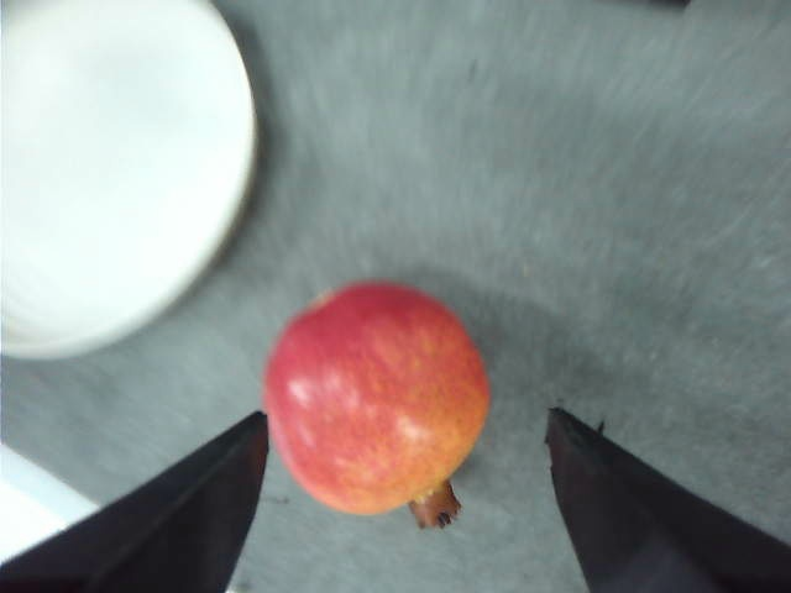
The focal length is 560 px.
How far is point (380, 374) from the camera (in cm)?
16.4
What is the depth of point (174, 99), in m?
0.29
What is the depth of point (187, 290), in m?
0.27
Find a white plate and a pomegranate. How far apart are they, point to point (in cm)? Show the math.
White plate: at (111, 162), depth: about 29.3 cm
Pomegranate: at (377, 395), depth: about 16.3 cm
Gap across the image: about 17.5 cm
Depth gap = 29.3 - 16.3 = 13.0 cm
Straight-line distance = sqrt(gap across the image^2 + depth gap^2) = sqrt(17.5^2 + 13.0^2) = 21.8 cm
